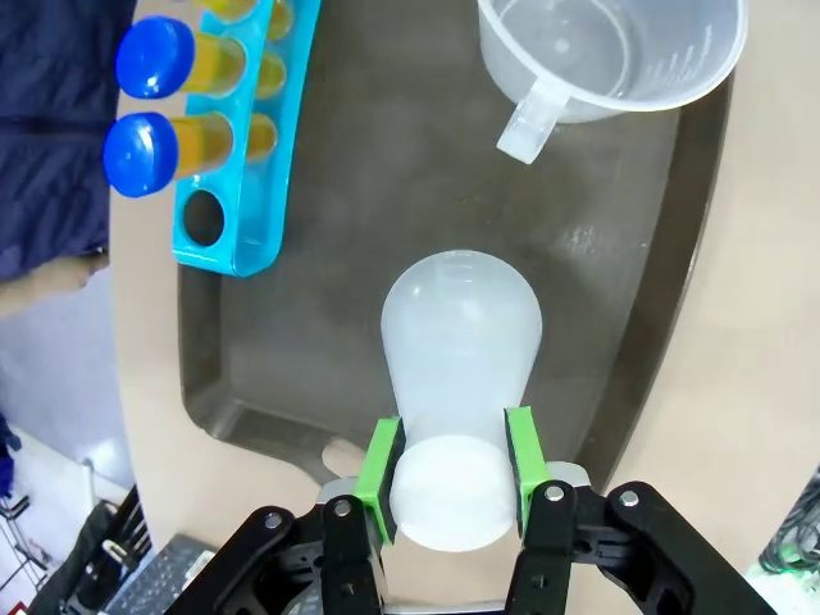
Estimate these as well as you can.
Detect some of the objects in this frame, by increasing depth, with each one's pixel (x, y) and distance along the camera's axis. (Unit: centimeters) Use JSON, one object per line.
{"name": "clear plastic measuring cup", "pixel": [557, 60], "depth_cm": 21.4}
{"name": "blue test tube rack", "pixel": [253, 197], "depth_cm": 22.5}
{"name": "gray metal tray", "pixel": [397, 163], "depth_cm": 24.6}

